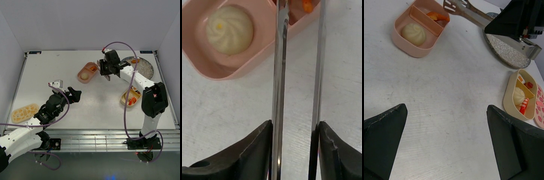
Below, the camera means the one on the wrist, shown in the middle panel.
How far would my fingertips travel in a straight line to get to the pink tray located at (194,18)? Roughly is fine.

Close to 22 centimetres.

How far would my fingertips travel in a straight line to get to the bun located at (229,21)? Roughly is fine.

Close to 17 centimetres.

